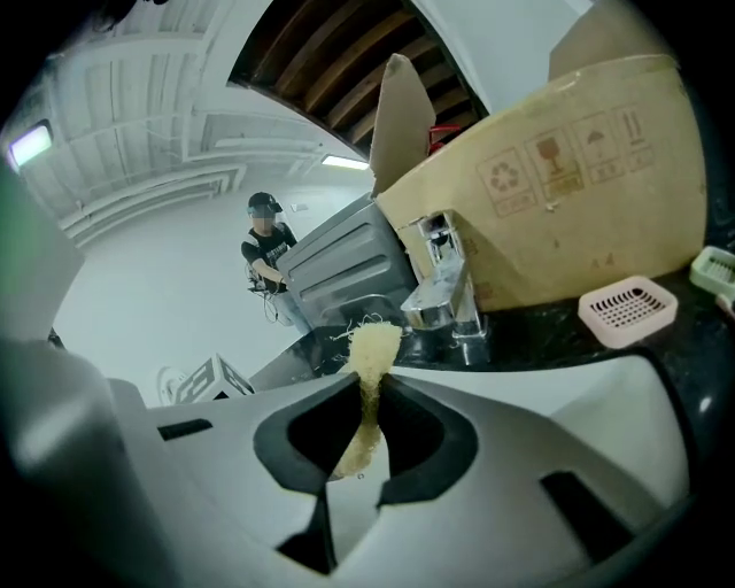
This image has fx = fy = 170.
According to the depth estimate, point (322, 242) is 523 millimeters from the camera.
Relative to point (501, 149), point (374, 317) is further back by 431 millimeters.
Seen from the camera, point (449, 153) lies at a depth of 162 millimeters.
